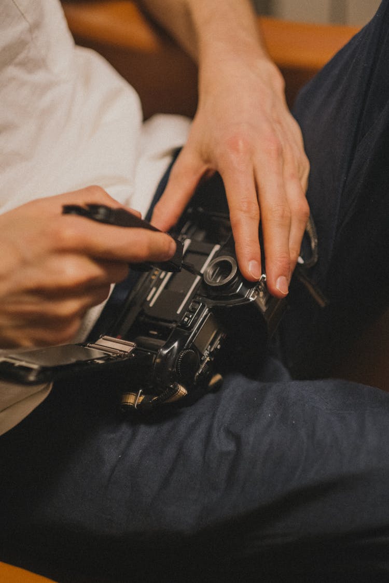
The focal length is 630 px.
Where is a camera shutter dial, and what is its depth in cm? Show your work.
Location: (187, 365)
Edges: (186, 382), (188, 349)
Size in pixels = sqrt((188 - 186)**2 + (382 - 349)**2) = 33 px
True size ~ 2.0 cm
Distance from the camera = focal length * true size / size in pixels = 630 * 2.0 / 33 = 38.2 cm
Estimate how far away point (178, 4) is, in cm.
53.1
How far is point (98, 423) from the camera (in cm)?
40.0
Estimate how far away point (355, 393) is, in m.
0.397
